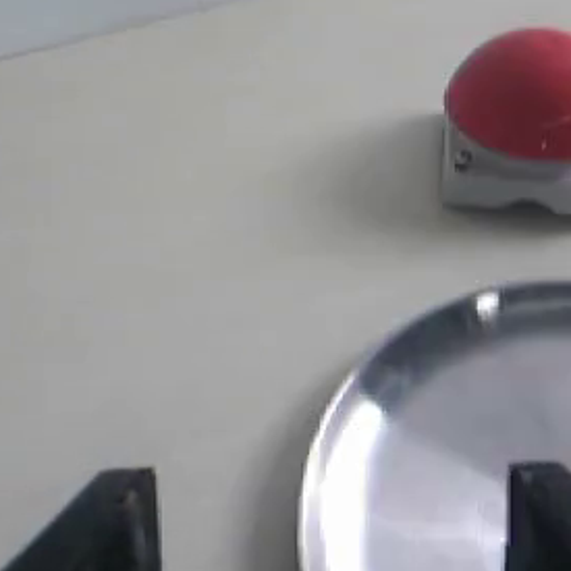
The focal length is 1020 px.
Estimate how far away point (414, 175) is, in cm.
53.8
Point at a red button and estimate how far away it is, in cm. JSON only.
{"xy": [540, 96], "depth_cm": 49.2}
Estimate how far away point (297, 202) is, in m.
0.517
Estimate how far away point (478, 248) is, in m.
0.504
